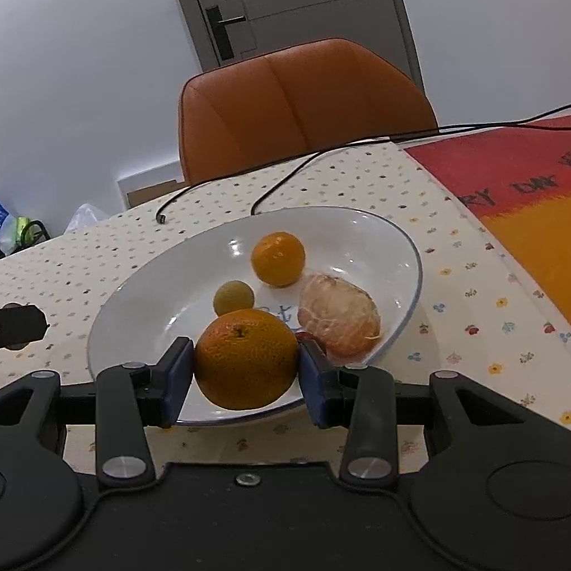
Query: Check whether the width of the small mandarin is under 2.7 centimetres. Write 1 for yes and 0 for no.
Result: 0
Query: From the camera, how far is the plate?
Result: Approximately 27.6 centimetres.
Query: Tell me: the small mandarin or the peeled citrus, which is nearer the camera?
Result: The peeled citrus.
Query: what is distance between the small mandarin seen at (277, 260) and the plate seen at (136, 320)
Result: Approximately 10.5 centimetres.
